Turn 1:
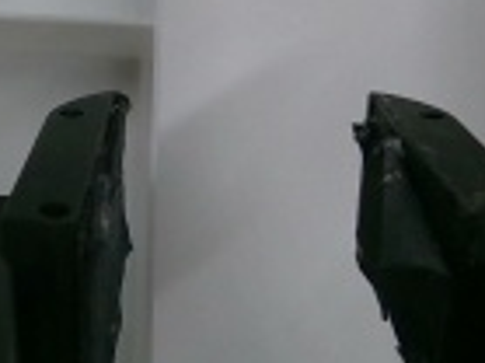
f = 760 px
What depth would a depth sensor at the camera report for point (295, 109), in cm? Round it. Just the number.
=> 15
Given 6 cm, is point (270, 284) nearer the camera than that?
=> no
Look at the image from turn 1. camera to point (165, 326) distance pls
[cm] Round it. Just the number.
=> 15
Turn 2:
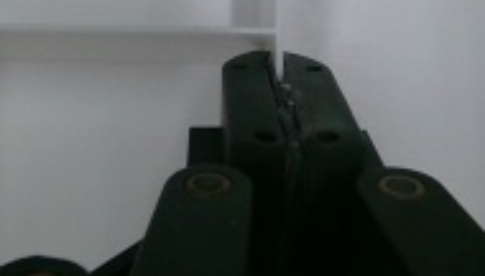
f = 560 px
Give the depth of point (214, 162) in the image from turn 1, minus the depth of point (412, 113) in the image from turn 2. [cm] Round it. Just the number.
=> -2
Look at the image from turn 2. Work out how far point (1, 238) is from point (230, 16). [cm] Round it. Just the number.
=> 10
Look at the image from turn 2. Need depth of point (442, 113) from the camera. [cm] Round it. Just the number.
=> 17
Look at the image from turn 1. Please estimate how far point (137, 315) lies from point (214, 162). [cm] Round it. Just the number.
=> 3
